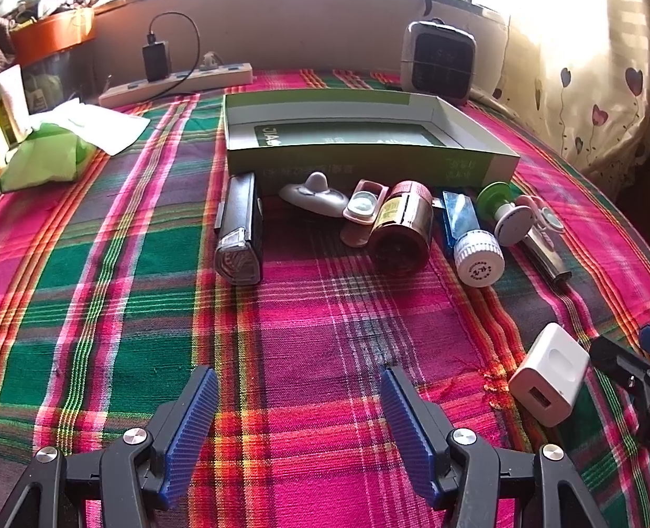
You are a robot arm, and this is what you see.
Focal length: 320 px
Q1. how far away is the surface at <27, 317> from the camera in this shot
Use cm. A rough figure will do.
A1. 12

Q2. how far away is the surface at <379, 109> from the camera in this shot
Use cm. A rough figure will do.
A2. 33

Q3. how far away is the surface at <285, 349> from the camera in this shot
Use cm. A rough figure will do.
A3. 13

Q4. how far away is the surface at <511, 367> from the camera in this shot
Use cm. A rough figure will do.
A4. 13

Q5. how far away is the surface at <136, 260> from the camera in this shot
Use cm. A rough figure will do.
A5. 16

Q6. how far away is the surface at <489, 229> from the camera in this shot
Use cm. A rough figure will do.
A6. 21

